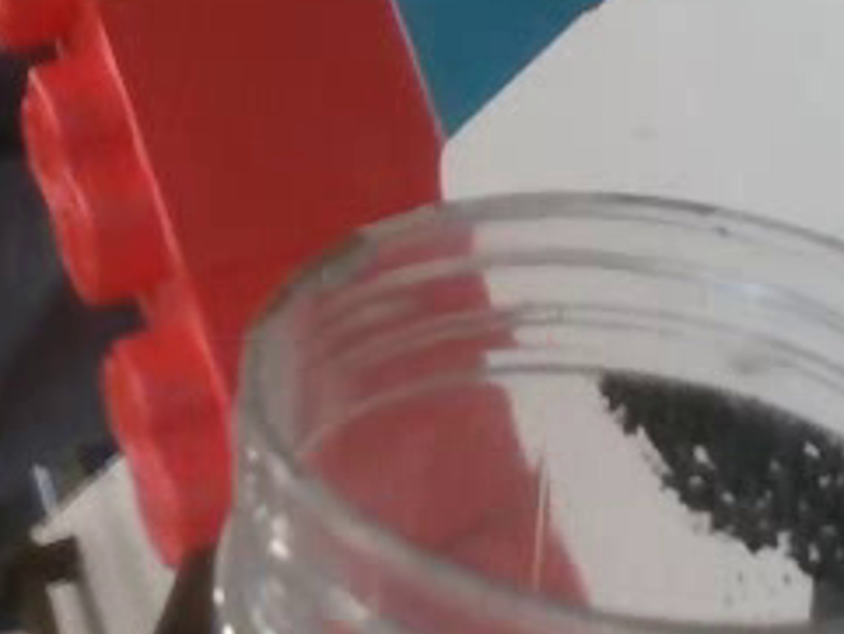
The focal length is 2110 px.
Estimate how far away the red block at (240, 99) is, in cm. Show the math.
Real span ≈ 19.6 cm
Endpoints: (34, 167), (407, 46)
Span in pixels = √((407 - 34)² + (167 - 46)²) = 392 px
Depth = focal length × real span / span in pixels = 2110 × 19.6 / 392 = 105.5 cm
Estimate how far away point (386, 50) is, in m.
1.044
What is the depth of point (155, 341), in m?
1.022
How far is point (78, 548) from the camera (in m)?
2.181
